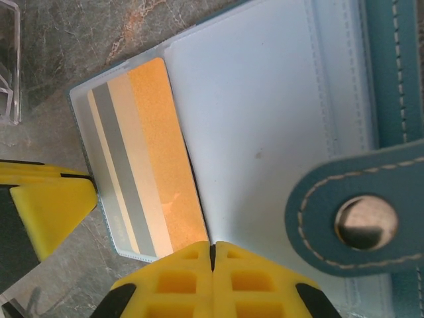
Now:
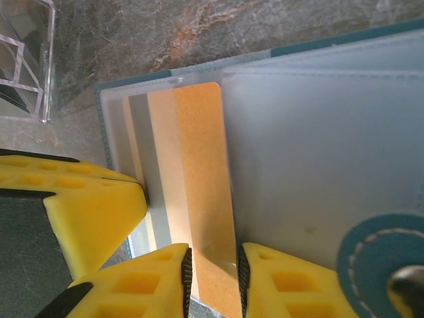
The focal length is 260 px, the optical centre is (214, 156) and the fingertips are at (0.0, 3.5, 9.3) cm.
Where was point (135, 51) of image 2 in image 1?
[95, 39]
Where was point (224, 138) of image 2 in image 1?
[173, 101]
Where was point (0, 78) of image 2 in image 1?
out of view
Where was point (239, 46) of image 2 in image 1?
[177, 21]
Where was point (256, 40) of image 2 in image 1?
[189, 13]
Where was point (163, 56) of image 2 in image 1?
[119, 40]
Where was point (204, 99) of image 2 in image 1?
[153, 73]
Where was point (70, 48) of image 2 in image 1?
[37, 46]
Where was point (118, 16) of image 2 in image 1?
[78, 10]
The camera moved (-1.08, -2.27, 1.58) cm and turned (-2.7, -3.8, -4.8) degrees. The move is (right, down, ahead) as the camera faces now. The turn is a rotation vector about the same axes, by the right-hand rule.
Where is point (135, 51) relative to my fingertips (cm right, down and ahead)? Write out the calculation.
Same point in image 1: (95, 39)
Lens distortion: small
Corrected for the turn = (95, 39) rotated by (2.7, 3.8, 4.8) degrees = (123, 18)
Parallax in y = 18 - 51 = -33 px
Pixels from centre = 18 - 156 = -138 px
Depth = (focal length * move down - pixels from centre * move ahead) / parallax = (260 * (-2.27) - (-138) * 1.58) / (-33) = (-590.2 - (-218.04)) / (-33) = -372.16 / (-33) = 11.3 cm
Right of the camera = (x - centre x) * depth / focal length = (135 - 214) * 11.3 / 260 = -3.4 cm
Down from the camera = (y - centre y) * depth / focal length = (51 - 156) * 11.3 / 260 = -4.6 cm
Offset = (right, down, depth) - fingertips = (-3.4, -4.6, 11.3) - (0.0, 3.5, 9.3) = (-3.4, -8.1, 2.0) cm
Between the fingers? no
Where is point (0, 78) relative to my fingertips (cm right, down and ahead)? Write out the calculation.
Same point in image 1: out of view, so can't triangulate
Depth by eye ≈ 16.5 cm
Right of the camera = (x - centre x) * depth / focal length = (0 - 214) * 16.5 / 260 = -13.6 cm
Down from the camera = (y - centre y) * depth / focal length = (78 - 156) * 16.5 / 260 = -5.0 cm
Offset = (right, down, depth) - fingertips = (-13.6, -5.0, 16.5) - (0.0, 3.5, 9.3) = (-13.6, -8.5, 7.2) cm
Between the fingers? no
